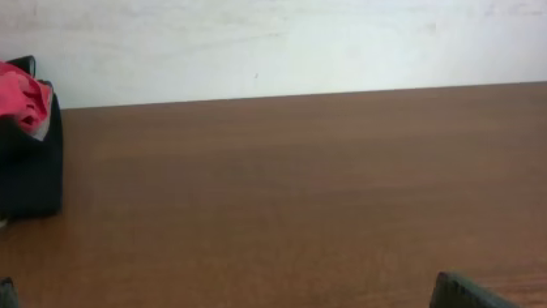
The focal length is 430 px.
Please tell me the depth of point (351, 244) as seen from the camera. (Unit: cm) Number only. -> 37.0
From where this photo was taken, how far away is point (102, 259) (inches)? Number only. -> 13.2
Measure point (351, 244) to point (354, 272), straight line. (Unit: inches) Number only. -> 1.3
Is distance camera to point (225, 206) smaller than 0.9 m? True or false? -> True
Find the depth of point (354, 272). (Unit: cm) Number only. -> 34.3
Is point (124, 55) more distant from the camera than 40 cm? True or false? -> True
